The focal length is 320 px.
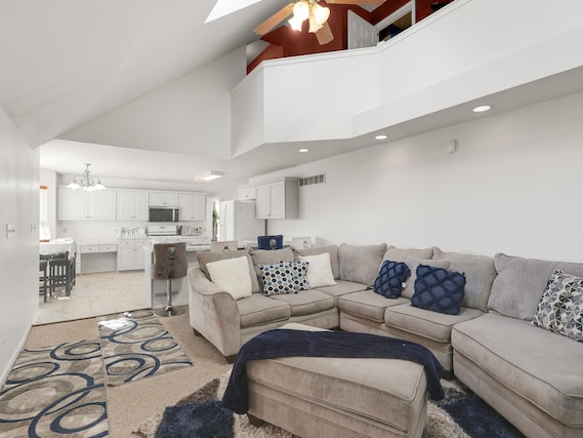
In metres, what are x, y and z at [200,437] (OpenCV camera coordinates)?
(-0.54, 1.30, 1.89)

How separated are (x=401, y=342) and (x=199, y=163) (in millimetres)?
4738

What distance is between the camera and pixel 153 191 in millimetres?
8811

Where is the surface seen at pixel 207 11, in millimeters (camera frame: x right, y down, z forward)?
(-764, -1878, 2884)

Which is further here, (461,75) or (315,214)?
(315,214)

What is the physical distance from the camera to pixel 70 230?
25.6 feet

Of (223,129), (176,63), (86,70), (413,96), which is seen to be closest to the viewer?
(86,70)

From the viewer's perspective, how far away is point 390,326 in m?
2.99

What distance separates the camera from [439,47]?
3143 millimetres

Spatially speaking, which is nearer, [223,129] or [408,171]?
[408,171]

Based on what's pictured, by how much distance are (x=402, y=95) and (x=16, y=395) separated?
4361 millimetres

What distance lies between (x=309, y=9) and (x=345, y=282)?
2.99 m

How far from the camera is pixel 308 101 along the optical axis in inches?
160

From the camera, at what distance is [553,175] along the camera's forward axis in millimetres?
2788

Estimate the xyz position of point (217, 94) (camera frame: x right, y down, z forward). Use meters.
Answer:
(-1.24, -2.08, 5.34)

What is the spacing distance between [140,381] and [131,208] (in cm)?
687

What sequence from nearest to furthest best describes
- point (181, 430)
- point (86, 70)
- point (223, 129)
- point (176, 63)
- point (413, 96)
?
point (181, 430)
point (86, 70)
point (413, 96)
point (176, 63)
point (223, 129)

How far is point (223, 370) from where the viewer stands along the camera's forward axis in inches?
108

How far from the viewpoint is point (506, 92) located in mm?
2571

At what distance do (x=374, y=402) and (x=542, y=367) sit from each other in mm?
992

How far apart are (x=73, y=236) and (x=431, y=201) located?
8.17 metres

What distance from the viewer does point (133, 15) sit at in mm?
2119

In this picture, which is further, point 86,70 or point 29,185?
point 29,185
